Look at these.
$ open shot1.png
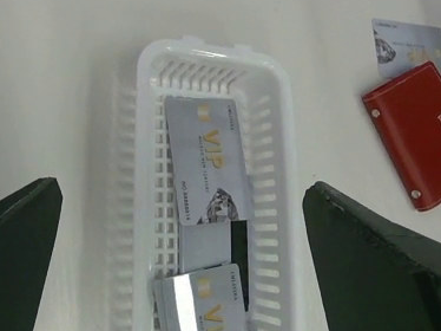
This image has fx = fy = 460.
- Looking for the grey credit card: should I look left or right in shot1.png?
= right
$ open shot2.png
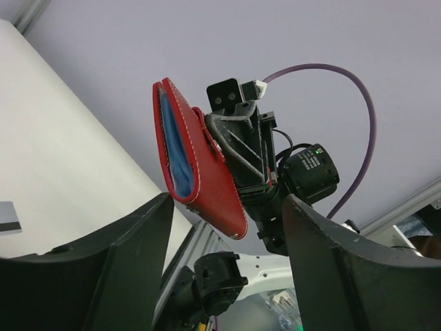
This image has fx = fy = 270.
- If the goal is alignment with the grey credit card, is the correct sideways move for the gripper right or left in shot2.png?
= left
